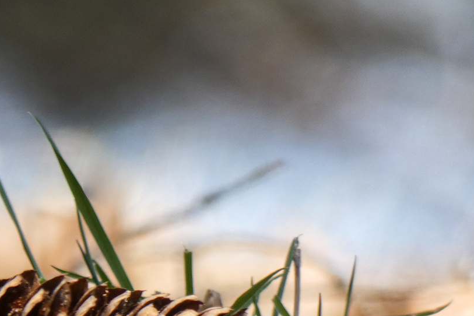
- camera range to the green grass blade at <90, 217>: 0.22 metres
